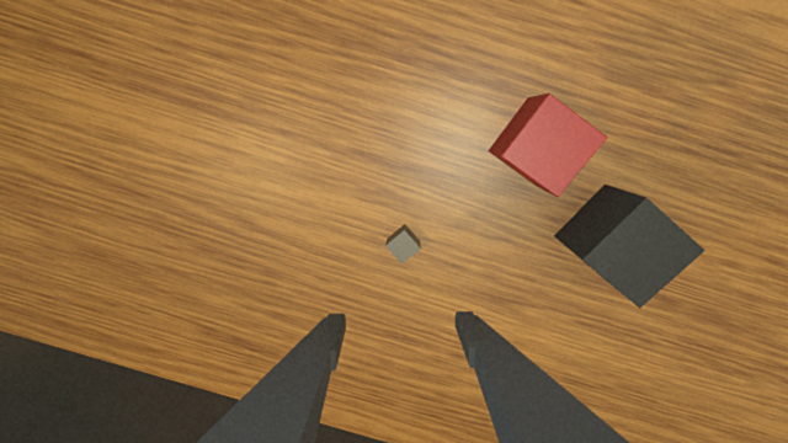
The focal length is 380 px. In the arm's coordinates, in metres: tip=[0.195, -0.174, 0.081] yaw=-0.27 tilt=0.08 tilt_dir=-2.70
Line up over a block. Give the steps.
Block: pixel (403, 244)
Where the gripper would land: (405, 237)
Gap right in the image: about -0.002 m
Gap up in the image: about -0.005 m
Image right, in the arm's axes = (cos(yaw), sin(yaw)) = (cos(-0.27), sin(-0.27)) = (0.964, -0.267)
Image up, in the arm's axes = (-sin(yaw), cos(yaw)) = (0.267, 0.964)
Move = gap right * image right + gap up * image up = -0.002 * (0.964, -0.267) + (-0.005) * (0.267, 0.964) = (-0.003, -0.004) m
Goal = tip + move = (0.195, -0.174) + (-0.003, -0.004) = (0.192, -0.178) m
Distance to move = sqrt((-0.003)^2 + (-0.004)^2) = 0.005 m
Lined up before moving (within 0.02 m)? 0.005 < 0.02, so yes
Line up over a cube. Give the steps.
Cube: pixel (547, 143)
Where the gripper would land: (405, 237)
Gap right in the image: about 0.085 m
Gap up in the image: about 0.067 m
Image right, in the arm's axes = (cos(yaw), sin(yaw)) = (cos(-0.27), sin(-0.27)) = (0.964, -0.267)
Image up, in the arm's axes = (-sin(yaw), cos(yaw)) = (0.267, 0.964)
Move = gap right * image right + gap up * image up = 0.085 * (0.964, -0.267) + 0.067 * (0.267, 0.964) = (0.100, 0.042) m
Goal = tip + move = (0.195, -0.174) + (0.100, 0.042) = (0.295, -0.132) m
Distance to move = sqrt(0.100^2 + 0.042^2) = 0.108 m
Lined up before moving (within 0.02 m)? 0.108 >= 0.02, so no
